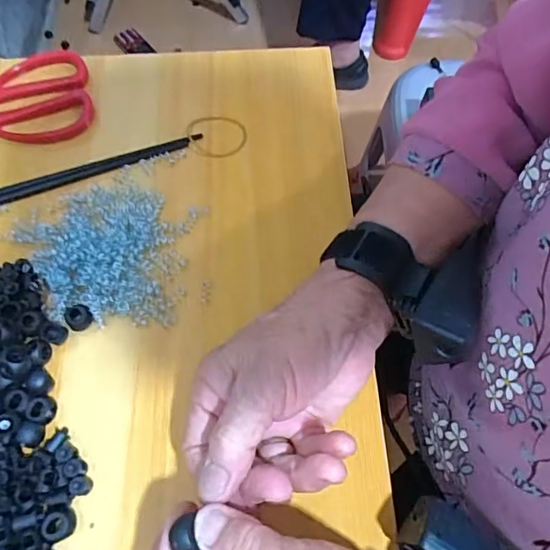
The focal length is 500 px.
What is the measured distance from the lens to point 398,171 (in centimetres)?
31.0

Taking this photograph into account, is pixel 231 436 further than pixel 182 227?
No

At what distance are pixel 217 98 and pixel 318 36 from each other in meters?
0.641

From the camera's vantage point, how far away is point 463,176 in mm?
303

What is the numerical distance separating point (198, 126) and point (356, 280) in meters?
0.225

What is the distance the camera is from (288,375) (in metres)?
0.261

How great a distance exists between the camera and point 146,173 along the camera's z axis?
16.12 inches

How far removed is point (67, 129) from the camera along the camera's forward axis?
1.419 feet

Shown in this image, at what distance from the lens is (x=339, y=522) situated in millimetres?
302

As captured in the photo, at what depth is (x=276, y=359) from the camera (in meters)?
0.262

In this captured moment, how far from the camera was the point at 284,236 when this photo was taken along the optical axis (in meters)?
0.384

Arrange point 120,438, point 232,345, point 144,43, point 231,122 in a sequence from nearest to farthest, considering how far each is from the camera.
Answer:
point 232,345 → point 120,438 → point 231,122 → point 144,43

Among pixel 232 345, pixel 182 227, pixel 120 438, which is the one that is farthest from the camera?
pixel 182 227

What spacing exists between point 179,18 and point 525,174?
122.9 cm

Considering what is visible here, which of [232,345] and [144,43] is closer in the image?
[232,345]

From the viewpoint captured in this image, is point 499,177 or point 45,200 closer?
point 499,177

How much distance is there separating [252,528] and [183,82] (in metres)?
0.360

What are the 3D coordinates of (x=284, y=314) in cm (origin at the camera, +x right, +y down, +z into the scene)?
(0.6, 2.1, 27.6)

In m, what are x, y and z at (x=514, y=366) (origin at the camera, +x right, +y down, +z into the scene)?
(0.132, 0.050, 0.271)

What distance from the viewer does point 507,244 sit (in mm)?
294

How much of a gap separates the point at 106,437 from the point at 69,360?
5.8cm

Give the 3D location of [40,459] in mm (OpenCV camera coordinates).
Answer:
(-136, 107, 314)

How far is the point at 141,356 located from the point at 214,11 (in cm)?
120.0
